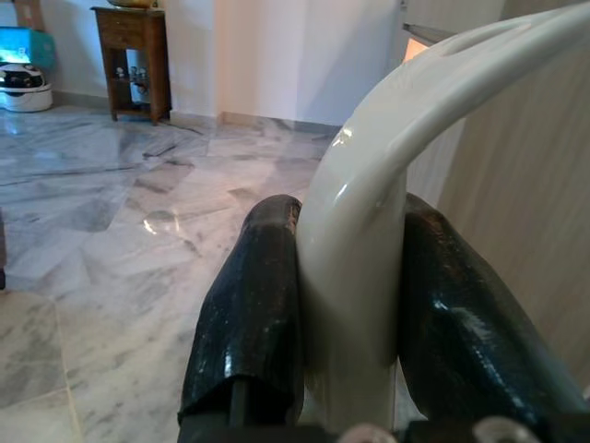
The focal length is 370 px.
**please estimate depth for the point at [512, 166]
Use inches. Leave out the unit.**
25.3

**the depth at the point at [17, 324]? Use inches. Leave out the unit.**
39.6

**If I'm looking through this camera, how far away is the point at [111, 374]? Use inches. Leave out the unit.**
35.2

